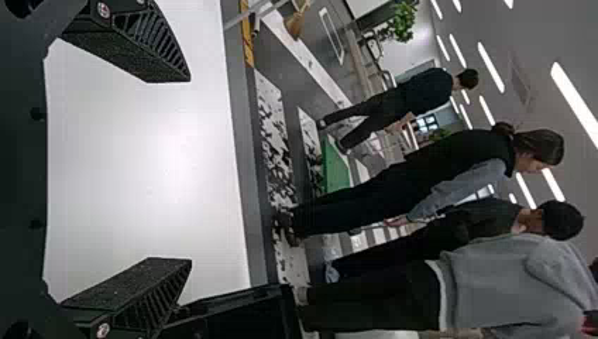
Measured in 3D, the distance from point [291, 280] to point [522, 305] is 126 cm.
Along the camera's viewing axis, point [522, 305] is 134 cm out.
For point [490, 134] versus point [394, 252], the deeper object is point [394, 252].
The z-distance from the camera to point [174, 122] is 52 cm.
From the viewpoint of this photo, point [291, 280] is 202 cm away.
Between point [198, 47] and point [343, 69], the greater distance from the camera belongs to point [343, 69].
